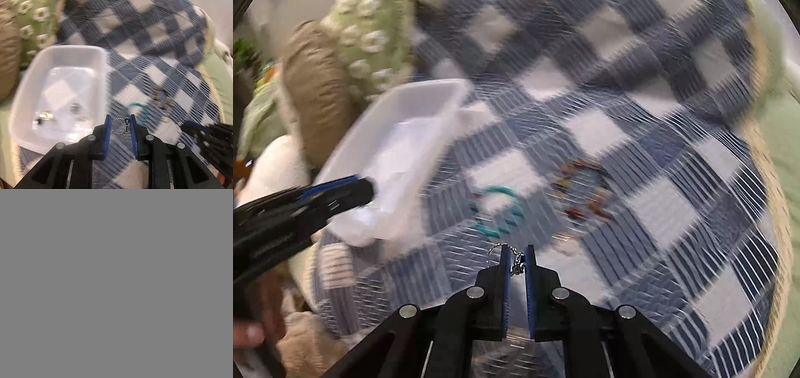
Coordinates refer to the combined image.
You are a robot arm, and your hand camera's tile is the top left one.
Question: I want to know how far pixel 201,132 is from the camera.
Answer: approximately 0.118 m

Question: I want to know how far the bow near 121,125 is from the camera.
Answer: approximately 0.247 m

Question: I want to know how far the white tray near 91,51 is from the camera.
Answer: approximately 0.281 m

